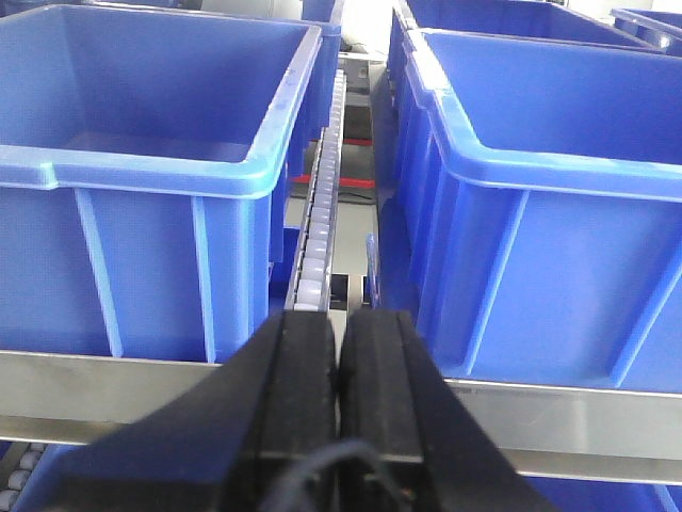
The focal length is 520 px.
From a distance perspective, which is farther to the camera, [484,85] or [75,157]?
[484,85]

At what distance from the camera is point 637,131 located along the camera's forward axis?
0.631m

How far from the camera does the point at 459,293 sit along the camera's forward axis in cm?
33.4

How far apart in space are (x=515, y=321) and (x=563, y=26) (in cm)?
78.5

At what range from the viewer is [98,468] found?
5.9cm

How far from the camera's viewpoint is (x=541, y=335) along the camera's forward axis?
0.347 m

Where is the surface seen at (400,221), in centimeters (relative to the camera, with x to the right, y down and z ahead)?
(7.4, -1.1, 54.1)

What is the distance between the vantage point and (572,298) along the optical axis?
1.083 feet

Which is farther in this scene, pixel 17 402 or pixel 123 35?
pixel 123 35

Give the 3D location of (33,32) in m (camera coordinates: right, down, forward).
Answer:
(-0.325, -0.220, 0.584)

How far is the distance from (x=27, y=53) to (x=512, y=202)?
21.34 inches

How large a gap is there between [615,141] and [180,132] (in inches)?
21.88

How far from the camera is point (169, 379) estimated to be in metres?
0.359

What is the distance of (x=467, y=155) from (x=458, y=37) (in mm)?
377

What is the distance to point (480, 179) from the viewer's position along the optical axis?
0.272m

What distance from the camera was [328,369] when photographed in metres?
0.088

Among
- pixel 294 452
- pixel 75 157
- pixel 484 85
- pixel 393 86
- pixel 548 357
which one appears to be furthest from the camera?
pixel 393 86

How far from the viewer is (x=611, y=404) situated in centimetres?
37.5

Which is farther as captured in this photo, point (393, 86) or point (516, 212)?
point (393, 86)

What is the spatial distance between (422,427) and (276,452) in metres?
0.024

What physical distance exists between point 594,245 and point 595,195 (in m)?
0.035

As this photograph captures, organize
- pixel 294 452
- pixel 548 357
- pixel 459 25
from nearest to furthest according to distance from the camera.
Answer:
pixel 294 452
pixel 548 357
pixel 459 25

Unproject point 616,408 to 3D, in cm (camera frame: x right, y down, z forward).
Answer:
(20.4, 12.5, 37.6)
